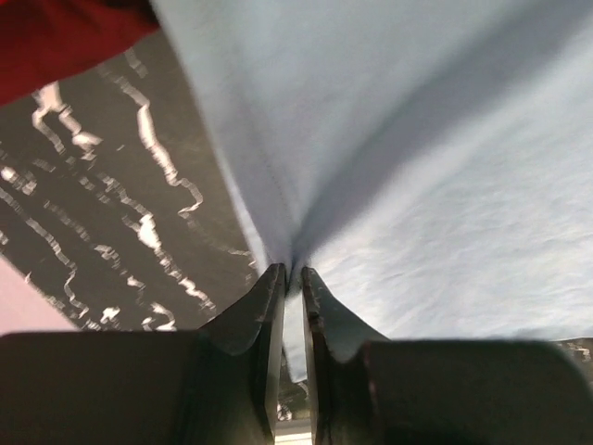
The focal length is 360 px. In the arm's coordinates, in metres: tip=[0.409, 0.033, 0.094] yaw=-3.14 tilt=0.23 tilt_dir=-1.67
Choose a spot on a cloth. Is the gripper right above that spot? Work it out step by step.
Cloth: at (402, 141)
Spot straight below the gripper: (292, 174)
Gap right in the image ≈ 0.061 m
Gap up in the image ≈ 0.024 m
Image right, in the arm's axes = (cos(yaw), sin(yaw)) = (cos(-3.14), sin(-3.14)) = (-1.000, -0.002)
Image up, in the arm's axes = (-sin(yaw), cos(yaw)) = (0.002, -1.000)
Move = gap right · image right + gap up · image up = 0.061 · (-1.000, -0.002) + 0.024 · (0.002, -1.000) = (-0.061, -0.024) m
Goal = tip + move = (0.409, 0.033) + (-0.061, -0.024) = (0.348, 0.009) m
Distance to move = √((-0.061)² + (-0.024)²) = 0.066 m
Lined up (within 0.02 m)? 0.066 ≥ 0.02, so no
